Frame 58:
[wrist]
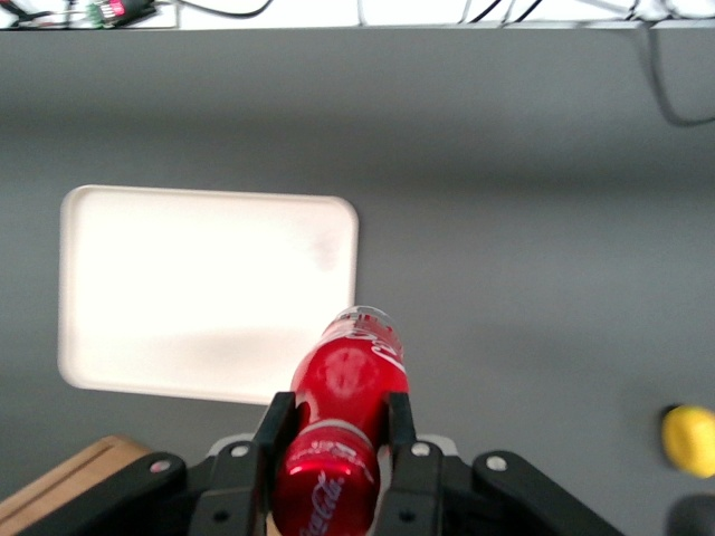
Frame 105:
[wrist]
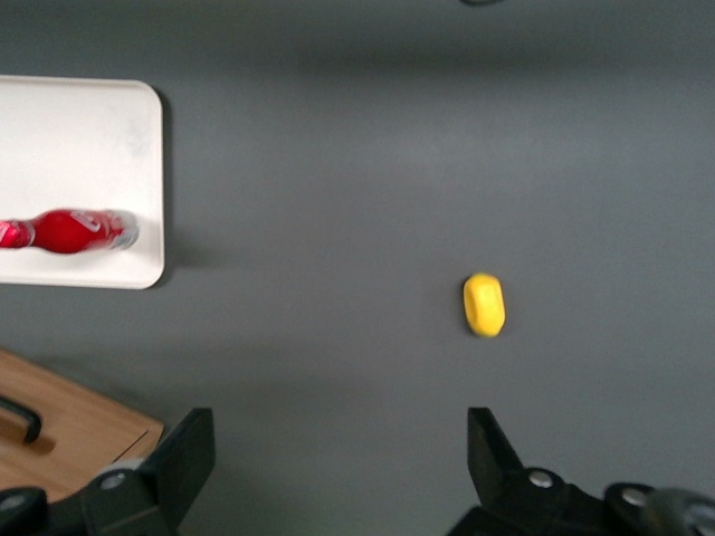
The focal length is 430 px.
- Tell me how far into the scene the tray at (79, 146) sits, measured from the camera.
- 55.9 cm
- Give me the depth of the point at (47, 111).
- 55.4 cm
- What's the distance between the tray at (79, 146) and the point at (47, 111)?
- 6.0 cm
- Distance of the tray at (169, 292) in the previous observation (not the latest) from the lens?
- 55.8 cm
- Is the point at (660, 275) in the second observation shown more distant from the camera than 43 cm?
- yes
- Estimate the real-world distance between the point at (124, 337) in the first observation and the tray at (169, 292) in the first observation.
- 8.8 cm
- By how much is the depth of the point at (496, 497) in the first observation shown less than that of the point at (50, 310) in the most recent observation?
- 48.9 cm
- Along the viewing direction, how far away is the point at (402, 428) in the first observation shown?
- 12.1 cm
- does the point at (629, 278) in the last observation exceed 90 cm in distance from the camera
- no
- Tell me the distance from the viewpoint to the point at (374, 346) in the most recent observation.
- 59.0 cm
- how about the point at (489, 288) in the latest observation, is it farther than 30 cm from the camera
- yes
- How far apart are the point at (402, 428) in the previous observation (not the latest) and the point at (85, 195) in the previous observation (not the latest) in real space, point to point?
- 59.2 cm
